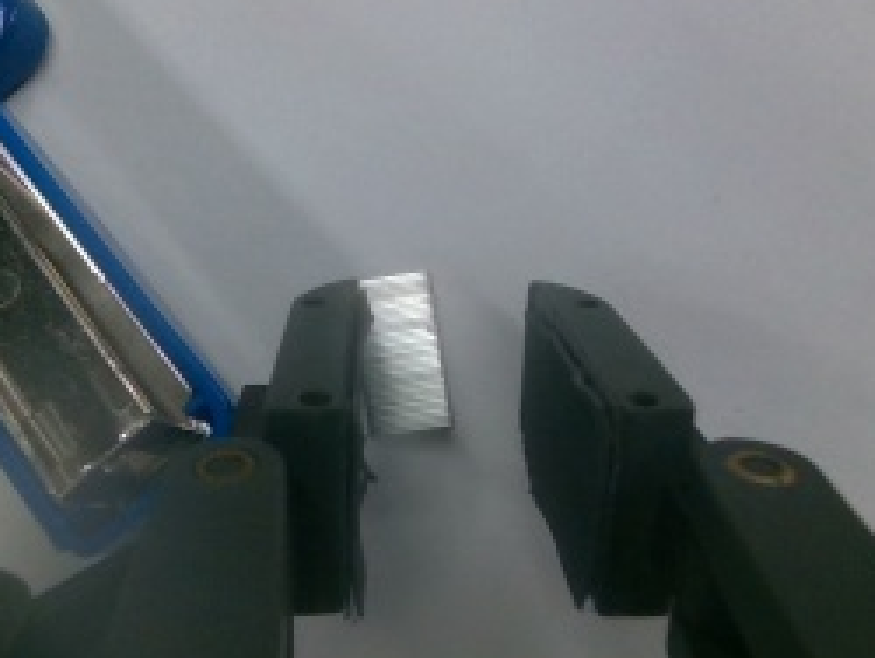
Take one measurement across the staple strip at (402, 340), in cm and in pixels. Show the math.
Actual size ≈ 2.5 cm
Edge pixels: (396, 274), (411, 431)
Size in the image = sqrt((411 - 396)^2 + (431 - 274)^2) = 158 px
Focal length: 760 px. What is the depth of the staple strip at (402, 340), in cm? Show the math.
Depth = focal length * actual size / size in the image = 760 * 2.5 / 158 = 12.0 cm
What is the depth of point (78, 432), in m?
0.08
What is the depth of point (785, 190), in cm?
12.2
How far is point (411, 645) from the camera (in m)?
0.11
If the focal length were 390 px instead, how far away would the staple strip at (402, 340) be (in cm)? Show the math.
Depth = focal length * actual size / size in the image = 390 * 2.5 / 158 = 6.2 cm
